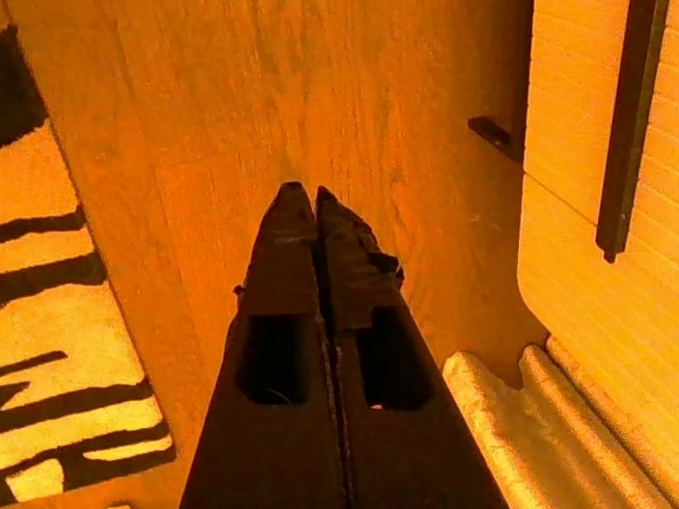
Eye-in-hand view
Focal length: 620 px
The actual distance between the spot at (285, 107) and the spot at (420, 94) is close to 148 mm.
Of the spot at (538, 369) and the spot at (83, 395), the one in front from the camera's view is the spot at (83, 395).
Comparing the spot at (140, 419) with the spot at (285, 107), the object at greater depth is the spot at (140, 419).
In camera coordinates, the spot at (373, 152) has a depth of 707 mm.
